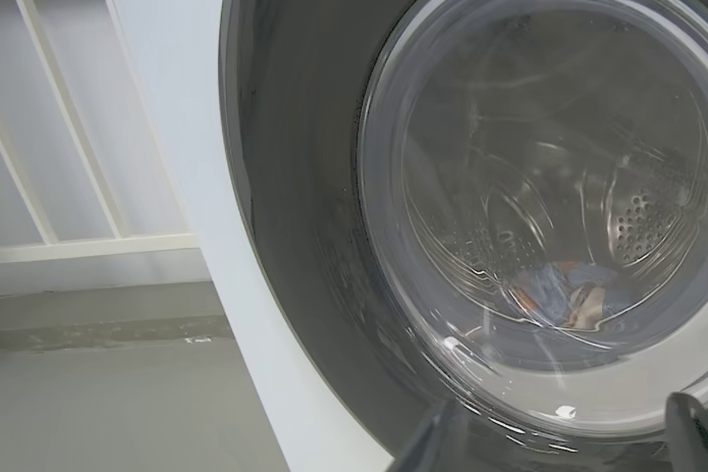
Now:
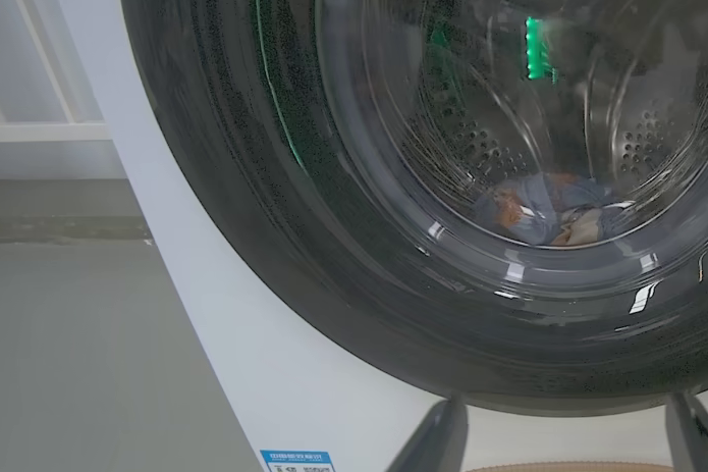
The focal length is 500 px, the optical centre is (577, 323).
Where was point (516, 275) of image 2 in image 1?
[538, 354]
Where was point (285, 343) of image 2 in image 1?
[343, 424]
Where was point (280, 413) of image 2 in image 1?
out of view
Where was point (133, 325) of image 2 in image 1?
[182, 418]
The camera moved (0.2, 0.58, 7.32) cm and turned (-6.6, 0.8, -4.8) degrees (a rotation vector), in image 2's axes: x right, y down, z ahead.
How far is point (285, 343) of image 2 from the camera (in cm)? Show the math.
In image 1: (343, 424)
Lens distortion: small
With the camera's turn undone = (343, 424) rotated by (6.6, -0.8, 4.8) degrees = (333, 346)
Disparity in x = 333 - 285 = 48 px
Pixels from centre = 333 - 577 = -244 px
Depth = (focal length × move right - pixels from centre × move ahead) / disparity = (500 × 0.2 - (-244) × 7.32) / 48 = (100 - (-1786.08)) / 48 = 1886.08 / 48 = 39.3 cm
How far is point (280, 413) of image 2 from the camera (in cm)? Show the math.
In image 1: out of view, so can't triangulate
Depth ≈ 43.9 cm
